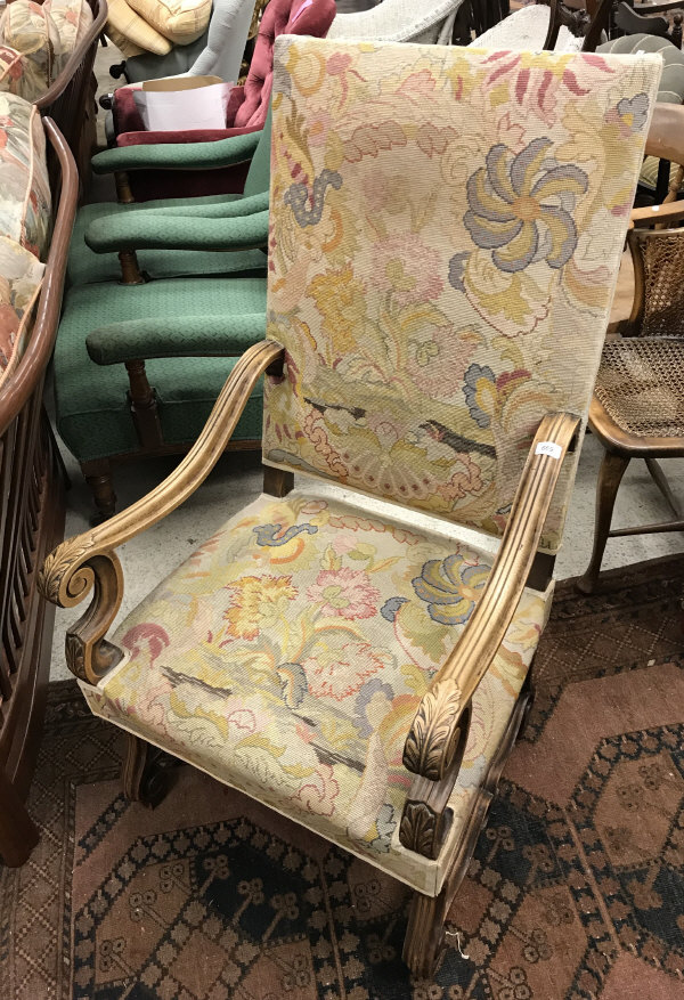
Operator: 0.8 m wide hole, the green chair seat located at <171, 377> pass or not
(A) Yes (B) No
Robot: (A) Yes
Operator: Which is further into the scene, the green chair seat located at <171, 377> or the carved wooden armrest located at <479, 645>?
(A) the green chair seat (B) the carved wooden armrest
Robot: (A) the green chair seat
Operator: What's the z-distance of the green chair armrest located at <177, 232> from the camera?
(A) 0.3 m (B) 0.6 m (C) 1.9 m (D) 1.0 m
Robot: (C) 1.9 m
